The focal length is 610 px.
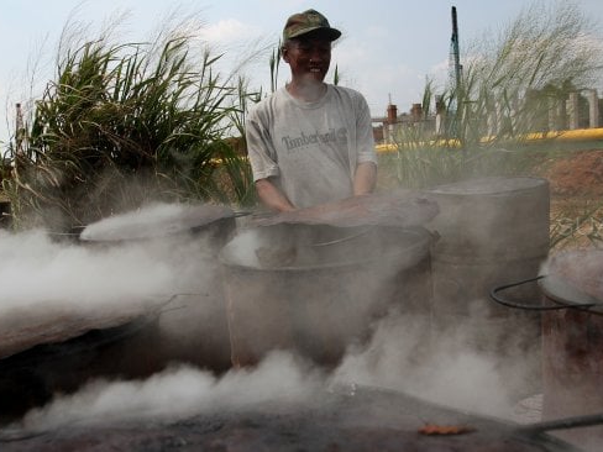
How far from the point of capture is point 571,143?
5.52 m

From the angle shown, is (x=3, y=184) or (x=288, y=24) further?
(x=3, y=184)

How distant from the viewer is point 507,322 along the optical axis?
3548mm

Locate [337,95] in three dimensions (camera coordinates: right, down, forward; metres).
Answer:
(0.23, -0.81, 3.79)

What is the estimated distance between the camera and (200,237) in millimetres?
3334

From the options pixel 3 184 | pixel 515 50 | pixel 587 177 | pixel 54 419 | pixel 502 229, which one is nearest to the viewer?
pixel 54 419

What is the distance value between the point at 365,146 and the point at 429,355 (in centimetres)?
153

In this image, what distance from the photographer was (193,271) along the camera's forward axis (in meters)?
3.27

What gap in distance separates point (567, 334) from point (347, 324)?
0.83m

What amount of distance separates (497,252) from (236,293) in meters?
1.71

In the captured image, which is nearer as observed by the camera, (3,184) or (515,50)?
(515,50)

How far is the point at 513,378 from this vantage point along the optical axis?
3.55m

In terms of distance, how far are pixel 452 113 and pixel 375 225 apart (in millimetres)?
3086

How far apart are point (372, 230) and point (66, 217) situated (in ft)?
13.5

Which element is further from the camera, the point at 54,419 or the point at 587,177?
the point at 587,177

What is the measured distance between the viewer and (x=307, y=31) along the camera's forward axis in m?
3.45

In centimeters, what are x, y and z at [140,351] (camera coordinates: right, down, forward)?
(-65, 51, 250)

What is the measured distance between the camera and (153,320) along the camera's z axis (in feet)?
8.36

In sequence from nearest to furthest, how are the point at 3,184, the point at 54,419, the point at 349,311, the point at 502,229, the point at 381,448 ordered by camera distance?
1. the point at 381,448
2. the point at 54,419
3. the point at 349,311
4. the point at 502,229
5. the point at 3,184

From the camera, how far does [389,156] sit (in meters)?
5.99

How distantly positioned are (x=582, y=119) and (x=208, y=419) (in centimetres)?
511

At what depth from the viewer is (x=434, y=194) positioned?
349 cm

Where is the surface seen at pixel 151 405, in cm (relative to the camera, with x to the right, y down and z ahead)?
(-43, 52, 177)
